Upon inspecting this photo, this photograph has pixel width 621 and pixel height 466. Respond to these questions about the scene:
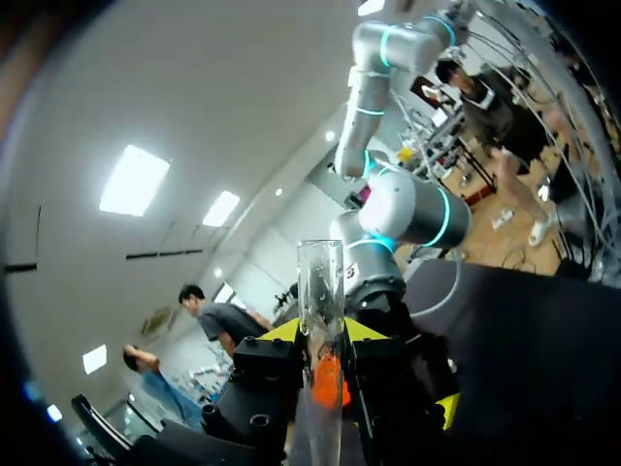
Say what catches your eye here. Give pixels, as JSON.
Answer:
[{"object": "clear test tube", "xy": [320, 292]}]

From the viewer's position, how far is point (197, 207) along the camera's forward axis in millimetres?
2403

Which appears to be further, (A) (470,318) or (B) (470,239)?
(B) (470,239)

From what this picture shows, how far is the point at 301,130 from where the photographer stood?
341.0cm

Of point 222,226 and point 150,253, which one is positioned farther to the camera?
point 222,226

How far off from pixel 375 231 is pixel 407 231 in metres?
0.051

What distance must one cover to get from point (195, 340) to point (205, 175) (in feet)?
15.813

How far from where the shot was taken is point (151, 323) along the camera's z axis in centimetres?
275.5

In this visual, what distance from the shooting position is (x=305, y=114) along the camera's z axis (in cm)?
302.6

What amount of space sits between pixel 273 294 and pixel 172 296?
270.5 cm

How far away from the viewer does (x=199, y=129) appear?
60.62 inches

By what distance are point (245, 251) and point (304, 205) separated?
1.999m

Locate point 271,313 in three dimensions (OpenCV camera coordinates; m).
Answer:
(-1.341, 1.894, 5.257)

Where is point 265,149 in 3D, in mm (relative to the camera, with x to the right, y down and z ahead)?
(-870, -1464, 2929)

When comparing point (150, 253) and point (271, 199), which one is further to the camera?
point (271, 199)

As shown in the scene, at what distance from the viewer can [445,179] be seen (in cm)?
338.2

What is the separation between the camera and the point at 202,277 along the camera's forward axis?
12.362 feet

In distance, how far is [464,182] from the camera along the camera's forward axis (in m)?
2.465
